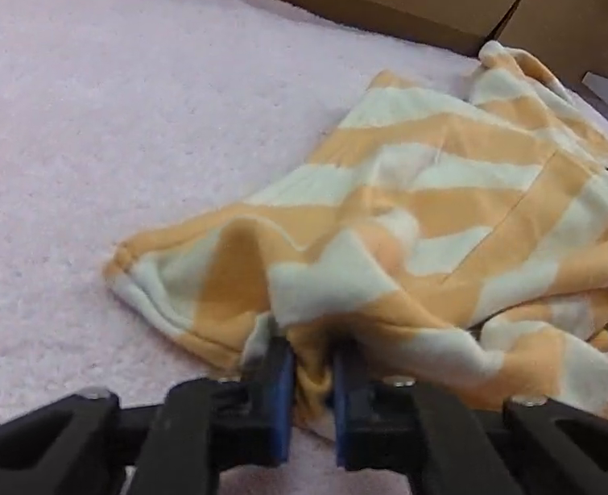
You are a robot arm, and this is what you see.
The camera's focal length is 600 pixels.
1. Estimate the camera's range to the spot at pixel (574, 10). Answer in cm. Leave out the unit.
52.8
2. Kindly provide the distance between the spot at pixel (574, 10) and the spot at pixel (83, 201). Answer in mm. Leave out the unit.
527
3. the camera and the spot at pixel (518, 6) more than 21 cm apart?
yes
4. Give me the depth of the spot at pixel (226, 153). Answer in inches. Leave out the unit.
9.6
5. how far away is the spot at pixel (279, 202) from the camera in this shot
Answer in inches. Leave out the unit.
7.8
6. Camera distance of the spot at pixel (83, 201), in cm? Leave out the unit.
19.4
